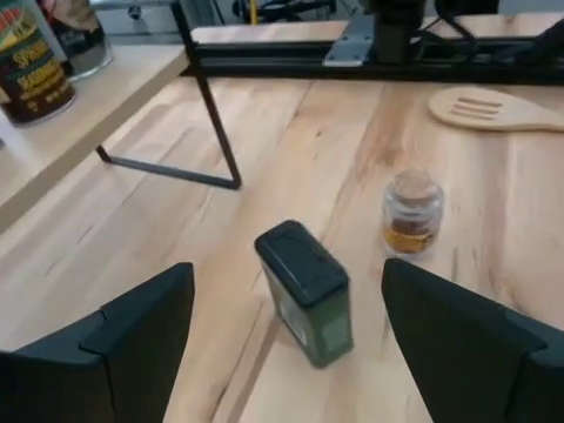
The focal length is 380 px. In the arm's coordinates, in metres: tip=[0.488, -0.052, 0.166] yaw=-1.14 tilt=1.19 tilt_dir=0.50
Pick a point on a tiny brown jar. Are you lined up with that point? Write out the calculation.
Tiny brown jar: at (411, 212)
Where the gripper would land, going straight down: below the image
Error right in the image ≈ 0.079 m
Error up in the image ≈ 0.123 m
Image right, in the arm's axes = (cos(yaw), sin(yaw)) = (cos(-1.14), sin(-1.14)) = (0.418, -0.909)
Image up, in the arm's axes = (-sin(yaw), cos(yaw)) = (0.909, 0.418)
Move = error right × image right + error up × image up = 0.079 × (0.418, -0.909) + 0.123 × (0.909, 0.418) = (0.145, -0.020) m
Goal = tip + move = (0.488, -0.052) + (0.145, -0.020) = (0.633, -0.072) m
Length of the move = √(0.145² + (-0.020)²) = 0.146 m
Lined up (within 0.02 m)? 0.146 ≥ 0.02, so no
